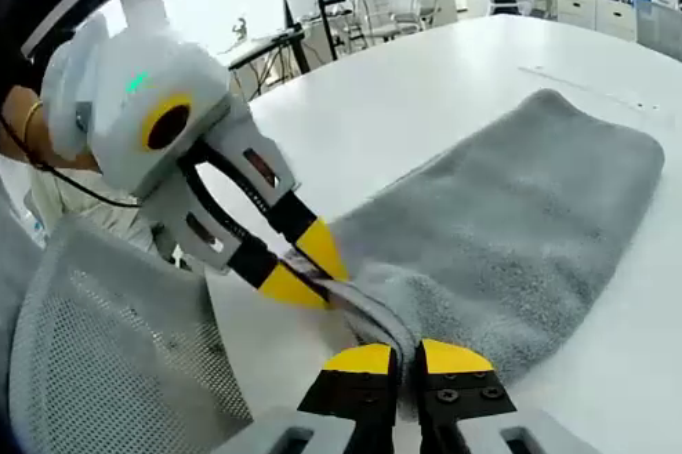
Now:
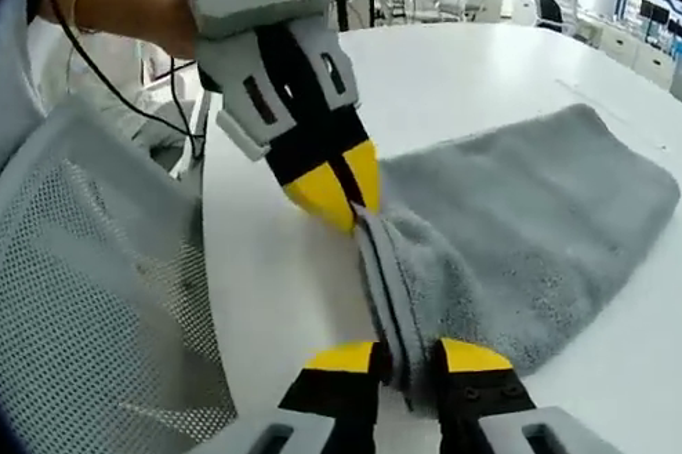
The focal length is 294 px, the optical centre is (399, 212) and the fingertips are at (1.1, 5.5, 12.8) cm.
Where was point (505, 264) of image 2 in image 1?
[483, 282]
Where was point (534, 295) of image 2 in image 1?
[517, 305]
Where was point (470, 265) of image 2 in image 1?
[449, 293]
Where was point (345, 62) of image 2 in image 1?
[273, 150]
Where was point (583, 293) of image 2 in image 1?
[568, 289]
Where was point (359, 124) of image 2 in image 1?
[303, 206]
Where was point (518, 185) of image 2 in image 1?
[486, 198]
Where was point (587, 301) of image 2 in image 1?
[574, 296]
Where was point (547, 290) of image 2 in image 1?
[528, 297]
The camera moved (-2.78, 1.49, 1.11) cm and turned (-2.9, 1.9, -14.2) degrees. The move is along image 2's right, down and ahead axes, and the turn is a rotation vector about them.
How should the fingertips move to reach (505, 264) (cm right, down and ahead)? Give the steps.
Same point in image 1: (483, 282)
Lens distortion: small
Corrected for the turn = (483, 282) rotated by (2.9, -1.9, 14.2) degrees = (454, 283)
Shift in x = 454 - 505 = -51 px
Pixels from centre = 454 - 399 = 55 px
Depth = (focal length × move right - pixels from centre × move ahead) / shift = (294 × (-2.78) - 55 × 1.11) / (-51) = (-817.32 - 61.05) / (-51) = -878.37 / (-51) = 17.2 cm
Right of the camera ≈ 6.6 cm
Down from the camera ≈ 3.2 cm
Offset = (right, down, depth) - fingertips = (6.6, 3.2, 17.2) - (1.1, 5.5, 12.8) = (5.5, -2.3, 4.4) cm
Is that point where the fingertips would close? no
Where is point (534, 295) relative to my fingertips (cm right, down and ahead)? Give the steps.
Same point in image 1: (517, 305)
Lens distortion: too large to triangulate
Depth by eye ≈ 15.5 cm
Right of the camera ≈ 8.0 cm
Down from the camera ≈ 4.9 cm
Offset = (right, down, depth) - fingertips = (8.0, 4.9, 15.5) - (1.1, 5.5, 12.8) = (6.9, -0.6, 2.7) cm
Is that point where the fingertips would close? no
